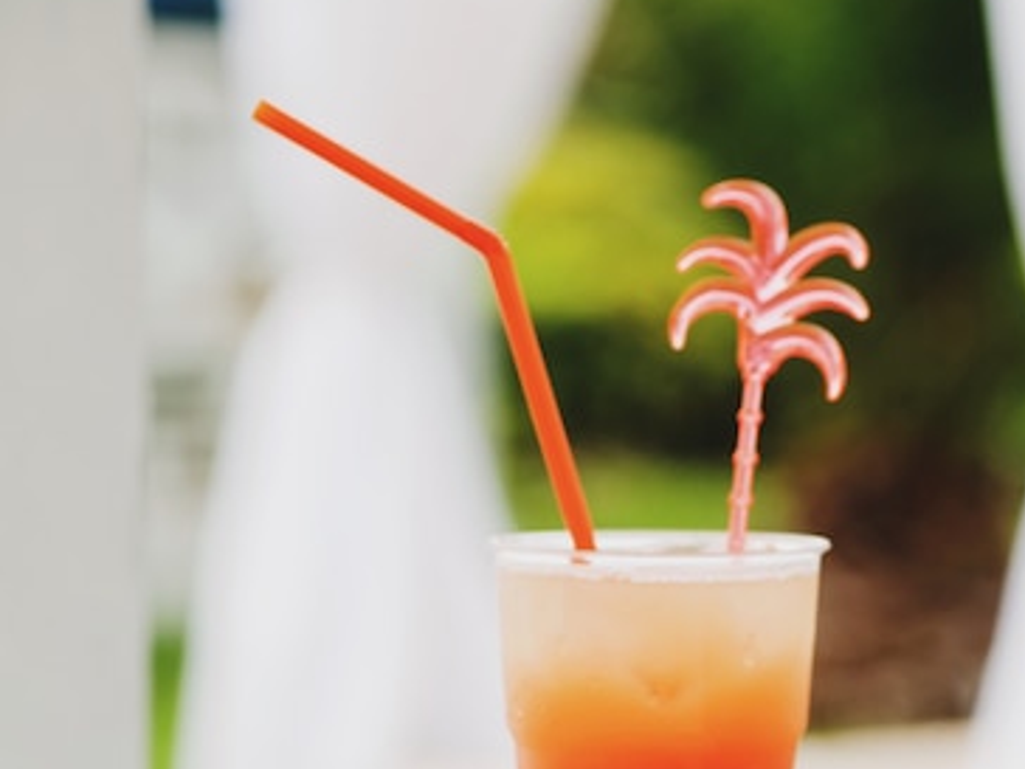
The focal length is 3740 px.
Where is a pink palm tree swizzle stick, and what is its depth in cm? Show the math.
Position in the image: (770, 311)
Opposite edges: (744, 547), (772, 190)
Apparent size = sqrt((772 - 744)**2 + (547 - 190)**2) = 358 px
Physical size ~ 7.8 cm
Distance from the camera = focal length * physical size / apparent size = 3740 * 7.8 / 358 = 81.5 cm
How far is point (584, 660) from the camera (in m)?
0.816
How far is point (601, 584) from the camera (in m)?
0.812
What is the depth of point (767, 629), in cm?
81.8
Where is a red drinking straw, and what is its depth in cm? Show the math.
Position in the image: (508, 314)
Opposite edges: (271, 105), (592, 550)
Apparent size = sqrt((592 - 271)**2 + (550 - 105)**2) = 549 px
Physical size ~ 12.0 cm
Distance from the camera = focal length * physical size / apparent size = 3740 * 12.0 / 549 = 81.7 cm
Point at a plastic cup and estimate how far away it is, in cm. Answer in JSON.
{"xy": [649, 759], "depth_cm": 81.5}
